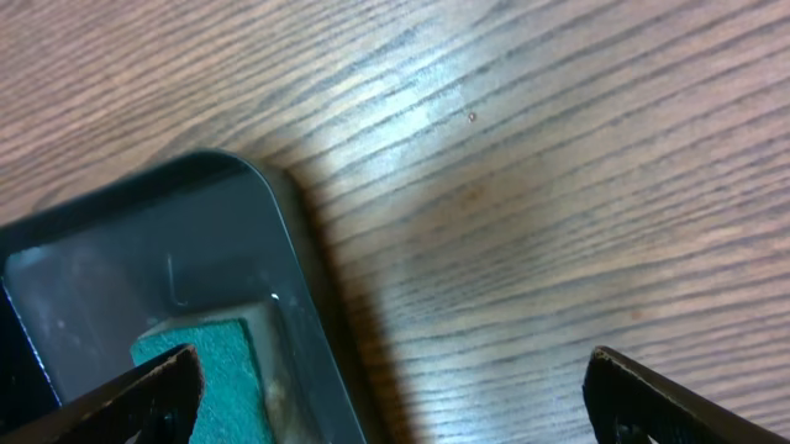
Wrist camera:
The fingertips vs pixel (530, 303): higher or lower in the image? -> lower
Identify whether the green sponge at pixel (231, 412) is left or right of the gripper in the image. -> left
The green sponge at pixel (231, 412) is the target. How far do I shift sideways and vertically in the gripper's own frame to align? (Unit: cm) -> left 6.9, down 7.5
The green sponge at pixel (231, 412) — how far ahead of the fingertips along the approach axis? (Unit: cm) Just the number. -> 4.9
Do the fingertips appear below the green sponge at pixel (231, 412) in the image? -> no
